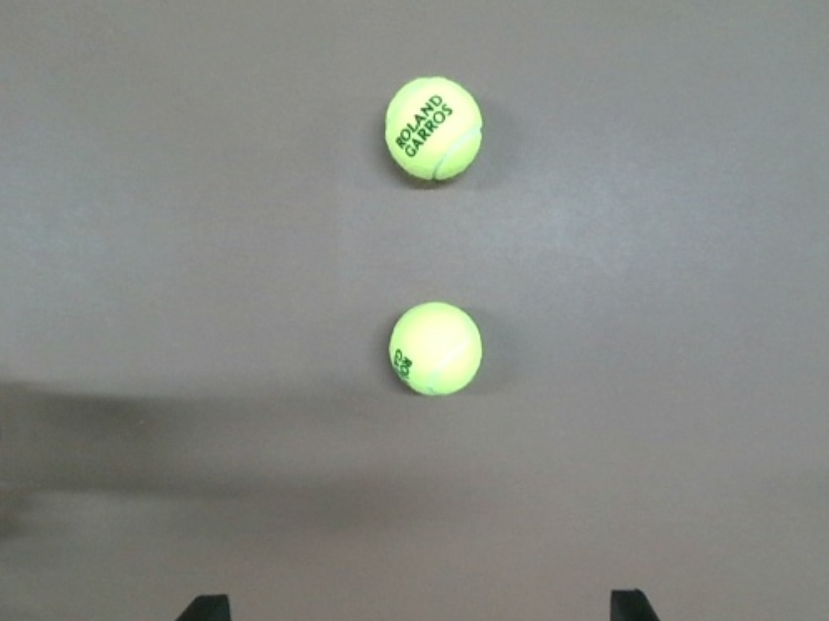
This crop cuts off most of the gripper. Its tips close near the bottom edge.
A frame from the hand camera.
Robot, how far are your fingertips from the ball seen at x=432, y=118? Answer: roughly 13.6 in
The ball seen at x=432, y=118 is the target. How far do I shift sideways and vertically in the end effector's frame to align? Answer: left by 0.3 in, then up by 7.7 in
